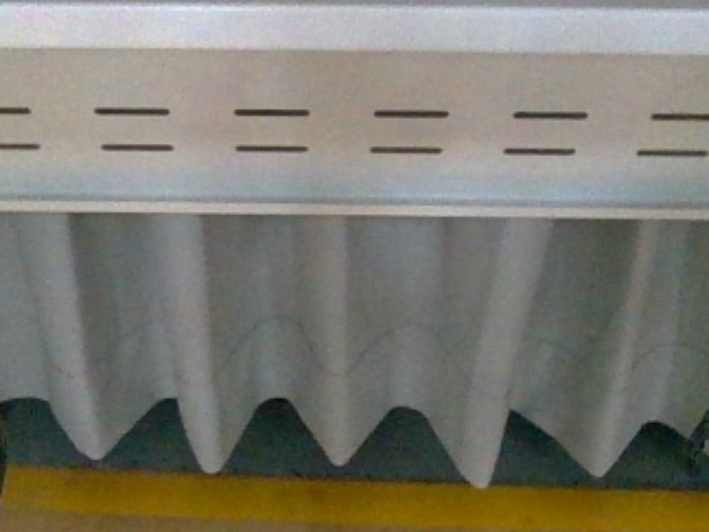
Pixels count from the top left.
(1) Give me the range from the camera to the point at (x=235, y=182). Use inches.
Solution: Approx. 23.4 inches
(2) Give me the range from the camera to the point at (x=38, y=309). Use inches.
Solution: Approx. 27.5 inches
(3) Give me the range from the camera to the point at (x=602, y=141). Use inches.
Solution: Approx. 22.8 inches
(4) Give me the range from the camera to the point at (x=598, y=296). Use inches.
Solution: Approx. 30.1 inches
(5) Give me the range from the camera to the point at (x=445, y=132). Use inches.
Solution: Approx. 22.1 inches
(6) Give me the range from the camera to the point at (x=77, y=283). Use inches.
Solution: Approx. 27.9 inches
(7) What's the range from the camera to the point at (x=322, y=414), in inches?
Solution: Approx. 29.8 inches
